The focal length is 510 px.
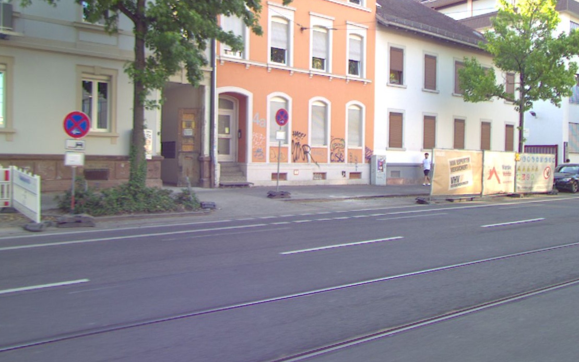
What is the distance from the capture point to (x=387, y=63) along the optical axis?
26.3m

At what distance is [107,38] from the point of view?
17.3 m

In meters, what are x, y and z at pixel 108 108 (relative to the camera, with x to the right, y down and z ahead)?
(-6.23, -2.39, 17.60)

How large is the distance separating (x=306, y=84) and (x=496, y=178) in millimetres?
9026

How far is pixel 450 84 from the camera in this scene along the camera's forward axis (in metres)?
29.7

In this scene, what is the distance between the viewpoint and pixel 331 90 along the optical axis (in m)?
23.9

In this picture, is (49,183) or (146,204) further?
(49,183)

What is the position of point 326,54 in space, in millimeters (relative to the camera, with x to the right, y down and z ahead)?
(1714, -5651, 23664)

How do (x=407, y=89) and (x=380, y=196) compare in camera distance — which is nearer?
(x=380, y=196)

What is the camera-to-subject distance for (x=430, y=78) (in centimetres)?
2854

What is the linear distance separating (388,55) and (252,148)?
9.65m

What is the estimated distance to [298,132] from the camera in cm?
2280

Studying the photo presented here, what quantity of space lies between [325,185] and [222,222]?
10.5 metres

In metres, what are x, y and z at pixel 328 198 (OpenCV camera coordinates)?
(1.39, 0.58, 18.42)

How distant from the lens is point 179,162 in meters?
20.1

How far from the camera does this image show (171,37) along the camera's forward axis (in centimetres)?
1205

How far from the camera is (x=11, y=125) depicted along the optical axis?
51.6 ft

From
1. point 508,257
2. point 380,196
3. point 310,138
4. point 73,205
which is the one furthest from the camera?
point 310,138

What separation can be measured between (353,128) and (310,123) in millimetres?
2665

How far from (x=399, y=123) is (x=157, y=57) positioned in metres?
15.3

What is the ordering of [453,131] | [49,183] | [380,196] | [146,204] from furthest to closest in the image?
[453,131] → [380,196] → [49,183] → [146,204]

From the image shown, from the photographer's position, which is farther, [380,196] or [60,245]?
[380,196]

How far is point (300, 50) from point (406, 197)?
8015 mm
